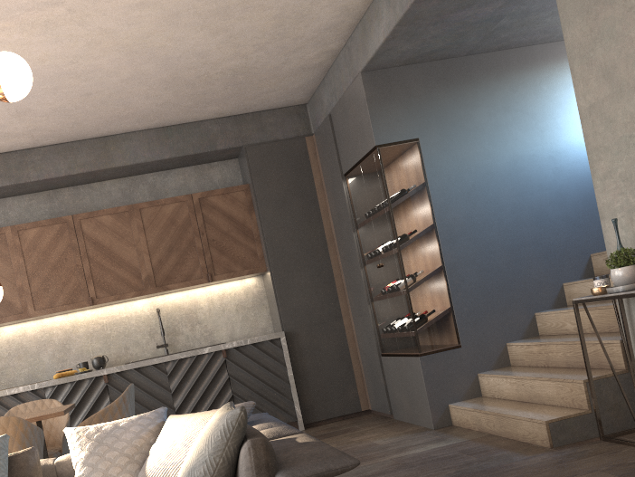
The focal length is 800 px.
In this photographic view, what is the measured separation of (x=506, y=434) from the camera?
16.7 ft

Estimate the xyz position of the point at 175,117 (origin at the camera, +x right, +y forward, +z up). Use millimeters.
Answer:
(-1288, 7396, 1090)

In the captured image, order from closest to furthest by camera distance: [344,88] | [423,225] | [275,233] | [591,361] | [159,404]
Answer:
[591,361] < [423,225] < [344,88] < [159,404] < [275,233]

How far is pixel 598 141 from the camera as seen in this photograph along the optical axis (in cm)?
472

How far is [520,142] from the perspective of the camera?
6433mm

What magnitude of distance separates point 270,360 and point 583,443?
11.5 feet

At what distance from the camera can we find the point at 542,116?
21.3ft

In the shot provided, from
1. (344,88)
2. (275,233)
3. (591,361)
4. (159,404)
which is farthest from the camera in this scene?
(275,233)

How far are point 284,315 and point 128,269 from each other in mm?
1531

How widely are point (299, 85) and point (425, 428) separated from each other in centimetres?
321

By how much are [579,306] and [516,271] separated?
58 cm

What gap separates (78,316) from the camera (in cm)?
766

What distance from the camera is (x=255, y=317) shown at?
8015mm

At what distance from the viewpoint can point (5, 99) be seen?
3.16 m

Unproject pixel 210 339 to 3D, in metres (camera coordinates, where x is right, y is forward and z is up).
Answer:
(-1.07, 7.89, -1.01)

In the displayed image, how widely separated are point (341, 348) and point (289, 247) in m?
1.08

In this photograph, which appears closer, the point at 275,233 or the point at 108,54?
the point at 108,54

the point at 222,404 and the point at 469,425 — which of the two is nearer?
the point at 469,425

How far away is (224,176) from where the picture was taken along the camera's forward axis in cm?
815

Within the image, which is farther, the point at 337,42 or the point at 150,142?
the point at 150,142

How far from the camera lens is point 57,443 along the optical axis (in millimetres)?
5821

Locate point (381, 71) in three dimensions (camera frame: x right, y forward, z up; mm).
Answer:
(477, 6270, 1243)

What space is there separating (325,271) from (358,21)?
2.51 meters
